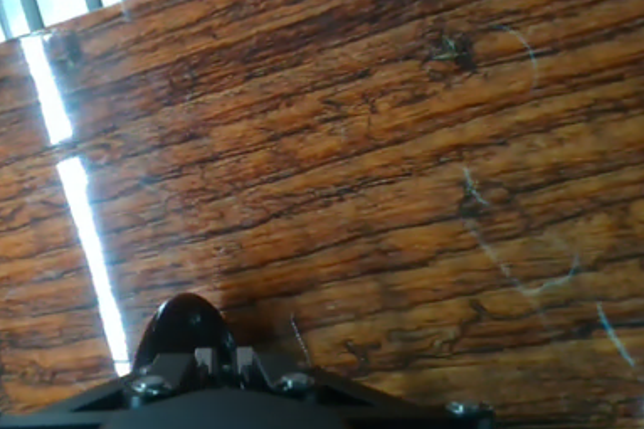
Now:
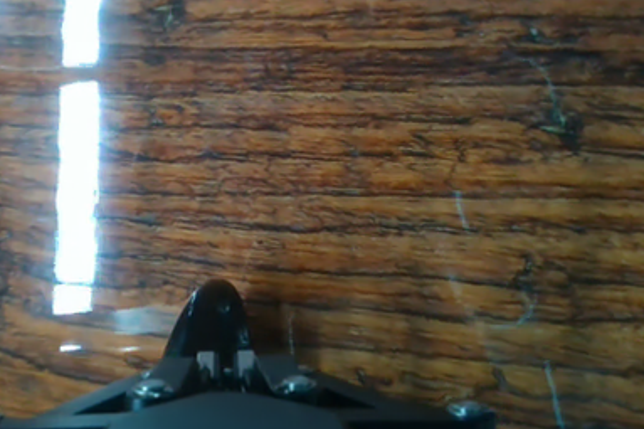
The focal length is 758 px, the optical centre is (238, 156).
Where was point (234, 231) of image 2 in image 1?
[191, 245]
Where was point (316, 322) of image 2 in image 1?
[295, 308]
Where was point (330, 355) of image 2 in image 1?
[317, 336]
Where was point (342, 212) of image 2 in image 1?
[283, 196]
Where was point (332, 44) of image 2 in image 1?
[222, 41]
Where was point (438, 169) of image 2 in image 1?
[355, 126]
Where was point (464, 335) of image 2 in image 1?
[432, 277]
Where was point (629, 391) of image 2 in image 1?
[603, 282]
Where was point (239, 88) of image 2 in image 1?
[153, 109]
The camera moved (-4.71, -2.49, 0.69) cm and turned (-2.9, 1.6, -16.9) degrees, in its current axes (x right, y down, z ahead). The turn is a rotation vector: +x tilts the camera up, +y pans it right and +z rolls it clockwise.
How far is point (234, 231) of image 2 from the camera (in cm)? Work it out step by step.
Match in image 1: (191, 245)
Lens distortion: small
Corrected for the turn = (191, 245) rotated by (2.9, -1.6, 16.9) degrees = (152, 186)
Parallax in x = 152 − 234 = -82 px
Pixels from centre = 152 − 238 = -86 px
Depth = (focal length × move right − pixels from centre × move ahead) ÷ parallax = (758 × (-4.71) − (-86) × 0.69) ÷ (-82) = (-3570.18 − (-59.34)) ÷ (-82) = -3510.84 ÷ (-82) = 42.8 cm
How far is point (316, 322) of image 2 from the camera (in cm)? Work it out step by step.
Match in image 1: (295, 308)
Lens distortion: small
Corrected for the turn = (295, 308) rotated by (2.9, -1.6, 16.9) degrees = (233, 276)
Parallax in x = 233 − 316 = -83 px
Pixels from centre = 233 − 238 = -5 px
Depth = (focal length × move right − pixels from centre × move ahead) ÷ parallax = (758 × (-4.71) − (-5) × 0.69) ÷ (-83) = (-3570.18 − (-3.45)) ÷ (-83) = -3566.73 ÷ (-83) = 43.0 cm
